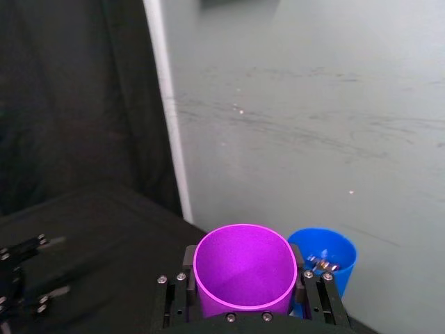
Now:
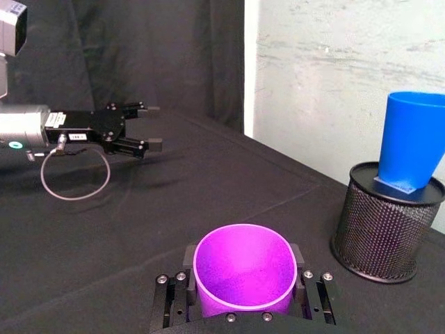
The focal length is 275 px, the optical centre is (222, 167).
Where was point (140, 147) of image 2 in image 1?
[41, 309]
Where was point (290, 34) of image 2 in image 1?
[206, 94]
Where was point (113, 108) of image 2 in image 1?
[5, 256]
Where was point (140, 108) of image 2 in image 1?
[39, 245]
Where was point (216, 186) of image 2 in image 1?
[145, 305]
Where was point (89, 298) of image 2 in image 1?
out of view
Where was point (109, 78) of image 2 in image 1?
[12, 168]
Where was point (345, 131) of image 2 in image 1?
[271, 186]
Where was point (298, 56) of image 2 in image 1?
[216, 115]
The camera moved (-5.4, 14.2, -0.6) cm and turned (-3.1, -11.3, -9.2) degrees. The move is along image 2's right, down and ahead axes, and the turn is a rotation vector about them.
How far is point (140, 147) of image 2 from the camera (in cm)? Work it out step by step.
Same point in image 1: (41, 309)
Lens distortion: small
Corrected for the turn = (41, 309) rotated by (3.1, 11.3, 9.2) degrees = (97, 255)
Disparity in y = 255 − 147 = 108 px
Pixels from centre = 255 − 167 = 88 px
Depth = (focal length × move down − pixels from centre × move ahead) / disparity = (275 × 14.2 − 88 × (-0.6)) / 108 = (3905 − (-52.8)) / 108 = 3957.8 / 108 = 36.6 cm
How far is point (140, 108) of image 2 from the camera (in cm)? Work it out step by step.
Same point in image 1: (39, 245)
Lens distortion: small
Corrected for the turn = (39, 245) rotated by (3.1, 11.3, 9.2) degrees = (103, 199)
Disparity in y = 199 − 108 = 91 px
Pixels from centre = 199 − 167 = 32 px
Depth = (focal length × move down − pixels from centre × move ahead) / disparity = (275 × 14.2 − 32 × (-0.6)) / 91 = (3905 − (-19.2)) / 91 = 3924.2 / 91 = 43.1 cm
